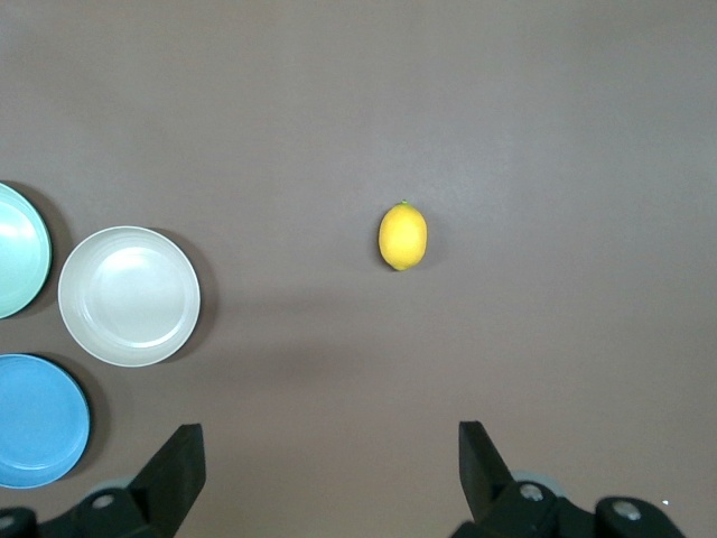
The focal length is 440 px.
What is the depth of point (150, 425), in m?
0.644
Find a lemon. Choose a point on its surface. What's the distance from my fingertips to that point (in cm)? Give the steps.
Where the fingertips would meet: pixel (332, 428), depth ~ 16.4 cm
Lemon: pixel (404, 230), depth ~ 56.2 cm
Ahead = object depth - fingertip depth = 56.2 - 16.4 = 39.8 cm
Right of the fingertips ~ 6.7 cm
Down from the fingertips ~ -11.2 cm
Straight-line distance = sqrt(ahead**2 + right**2 + down**2) = sqrt(39.8**2 + 6.7**2 + (-11.2)**2) = 41.9 cm
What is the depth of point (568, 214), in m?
0.619
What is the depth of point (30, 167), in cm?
61.6
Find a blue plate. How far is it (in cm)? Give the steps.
Location: (43, 404)
Opposite edges: (44, 360), (44, 484)
Span in pixels = 484 - 360 = 124 px
Actual span ~ 18.6 cm
Depth = focal length * actual span / span in pixels = 440 * 18.6 / 124 = 66.0 cm
